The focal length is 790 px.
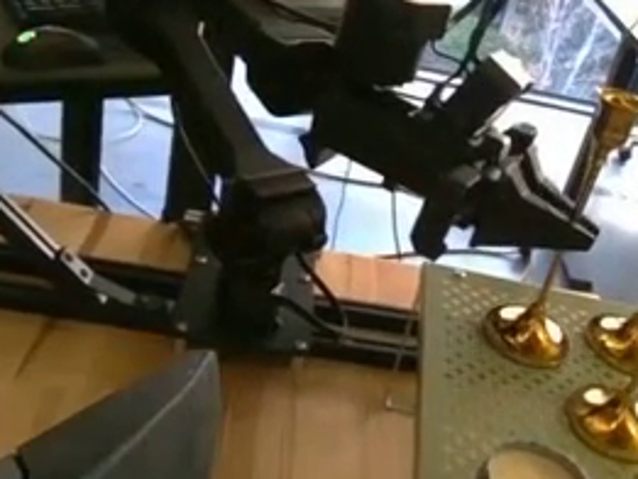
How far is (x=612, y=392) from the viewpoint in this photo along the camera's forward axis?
0.521 metres

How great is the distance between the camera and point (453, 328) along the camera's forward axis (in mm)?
572

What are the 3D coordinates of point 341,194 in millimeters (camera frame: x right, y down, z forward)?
(86, -163, 2876)

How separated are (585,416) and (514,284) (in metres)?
0.156

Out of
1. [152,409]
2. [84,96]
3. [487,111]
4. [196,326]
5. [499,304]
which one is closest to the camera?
[152,409]

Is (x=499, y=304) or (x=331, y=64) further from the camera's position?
(x=499, y=304)

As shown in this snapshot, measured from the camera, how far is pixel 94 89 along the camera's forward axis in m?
1.060

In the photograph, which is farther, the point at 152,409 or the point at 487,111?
the point at 487,111

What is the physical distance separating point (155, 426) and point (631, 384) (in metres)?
0.481

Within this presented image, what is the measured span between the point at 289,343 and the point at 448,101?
0.985 ft

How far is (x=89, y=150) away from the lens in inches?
65.52

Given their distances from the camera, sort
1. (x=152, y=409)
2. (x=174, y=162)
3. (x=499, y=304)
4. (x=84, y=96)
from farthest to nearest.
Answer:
1. (x=174, y=162)
2. (x=84, y=96)
3. (x=499, y=304)
4. (x=152, y=409)

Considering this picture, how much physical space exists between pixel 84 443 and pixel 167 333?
678 mm

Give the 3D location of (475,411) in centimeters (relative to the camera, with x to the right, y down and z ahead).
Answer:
(10.2, 11.1, 50.4)

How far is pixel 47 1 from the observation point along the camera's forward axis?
1.137 m

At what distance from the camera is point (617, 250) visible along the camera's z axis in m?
2.877

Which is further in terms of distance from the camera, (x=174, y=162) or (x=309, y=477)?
(x=174, y=162)

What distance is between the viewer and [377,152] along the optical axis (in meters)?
0.549

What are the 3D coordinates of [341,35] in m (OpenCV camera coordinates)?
(0.016, -0.138, 0.537)

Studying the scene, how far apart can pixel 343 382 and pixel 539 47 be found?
11.190 feet

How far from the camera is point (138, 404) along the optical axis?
87mm

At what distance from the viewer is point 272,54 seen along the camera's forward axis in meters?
0.587

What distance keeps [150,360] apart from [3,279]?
16.0 centimetres
